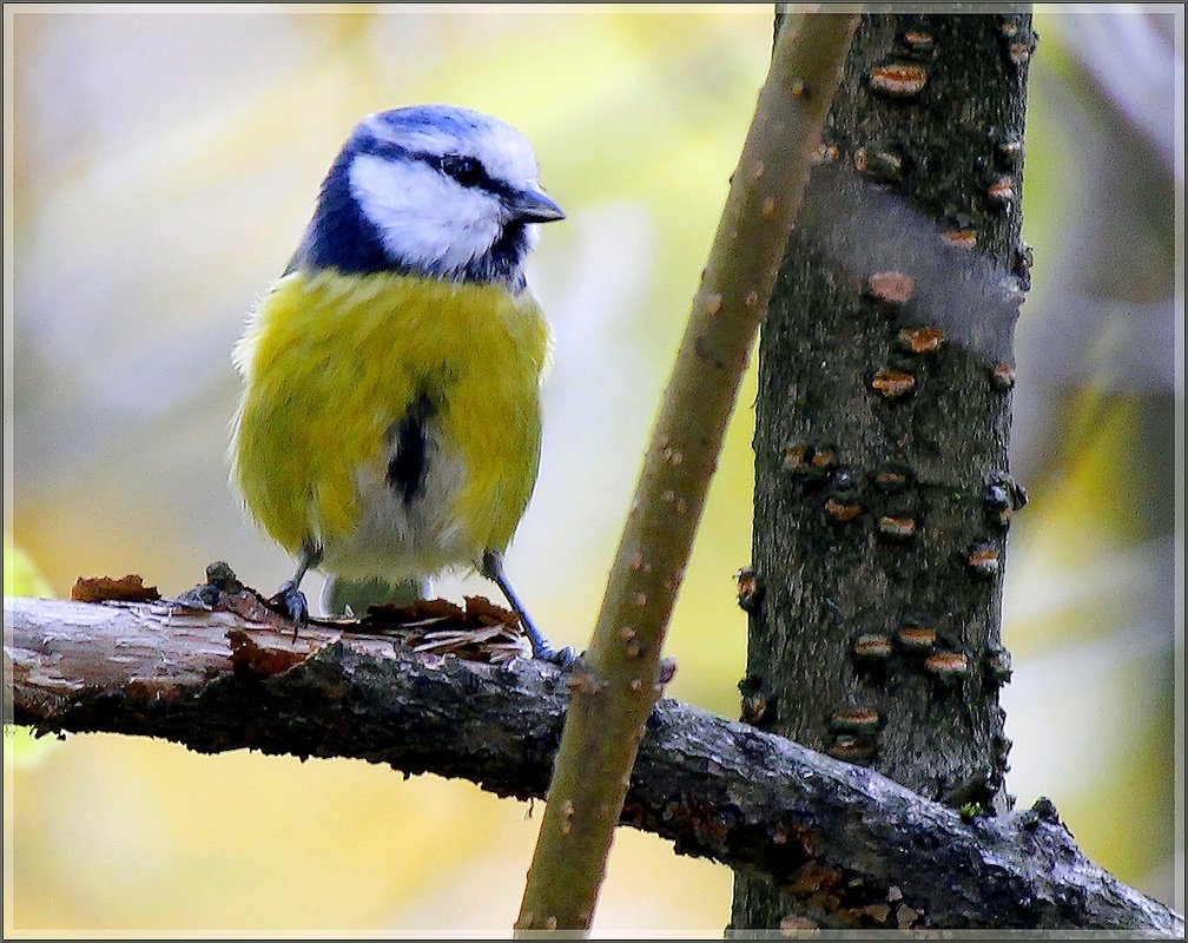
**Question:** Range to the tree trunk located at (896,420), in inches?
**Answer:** 13.7 in

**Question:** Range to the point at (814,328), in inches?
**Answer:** 13.8 in

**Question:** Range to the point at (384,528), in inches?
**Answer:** 16.0 in

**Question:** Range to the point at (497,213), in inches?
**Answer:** 16.2 in

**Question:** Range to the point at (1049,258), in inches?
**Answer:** 18.5 in

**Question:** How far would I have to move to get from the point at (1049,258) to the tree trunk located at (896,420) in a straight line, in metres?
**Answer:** 0.139 m

